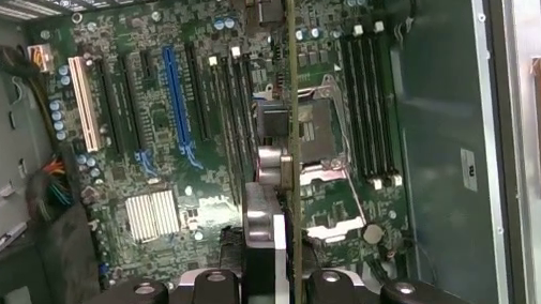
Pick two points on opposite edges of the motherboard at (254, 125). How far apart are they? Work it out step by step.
Physical size ≈ 30.6 cm
Endpoints: (77, 170), (392, 91)
Apparent size = √((392 − 77)² + (170 − 91)²) = 325 px
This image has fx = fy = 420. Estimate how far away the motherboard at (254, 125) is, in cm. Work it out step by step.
Depth = focal length × physical size / apparent size = 420 × 30.6 / 325 = 39.5 cm
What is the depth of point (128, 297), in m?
0.095
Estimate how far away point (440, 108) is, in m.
0.324
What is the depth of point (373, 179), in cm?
40.4
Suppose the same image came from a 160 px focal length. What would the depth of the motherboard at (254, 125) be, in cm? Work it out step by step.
Depth = focal length × physical size / apparent size = 160 × 30.6 / 325 = 15.1 cm
